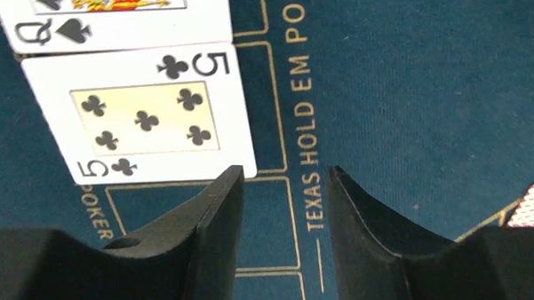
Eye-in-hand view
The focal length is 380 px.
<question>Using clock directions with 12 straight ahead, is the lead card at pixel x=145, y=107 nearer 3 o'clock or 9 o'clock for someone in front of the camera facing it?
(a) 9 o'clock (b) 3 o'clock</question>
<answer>b</answer>
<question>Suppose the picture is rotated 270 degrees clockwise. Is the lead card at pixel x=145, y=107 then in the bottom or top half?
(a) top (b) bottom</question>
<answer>b</answer>
